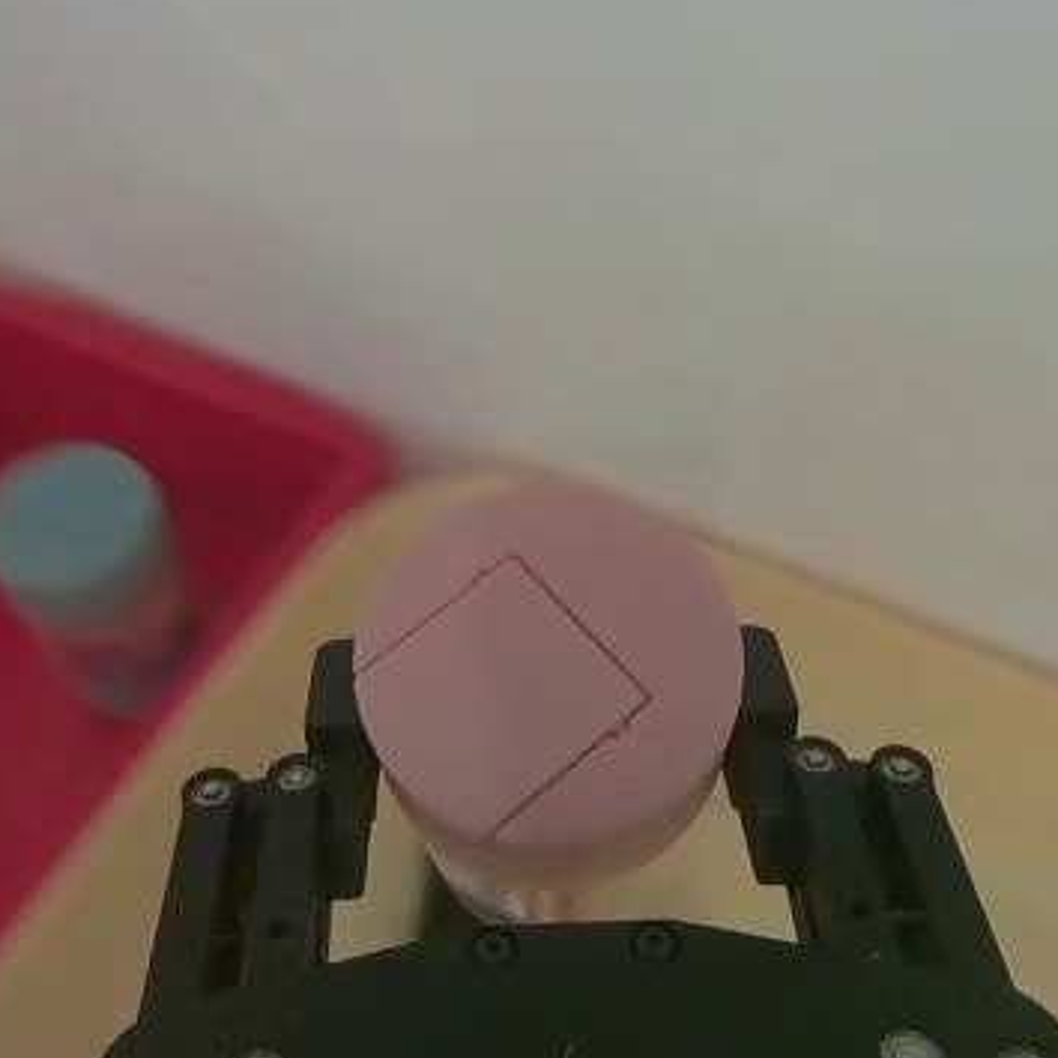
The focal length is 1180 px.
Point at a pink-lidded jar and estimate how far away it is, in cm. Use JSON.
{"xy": [551, 700], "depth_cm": 15.4}
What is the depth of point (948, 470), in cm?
27.3
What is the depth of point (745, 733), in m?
0.157
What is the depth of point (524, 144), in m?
0.269
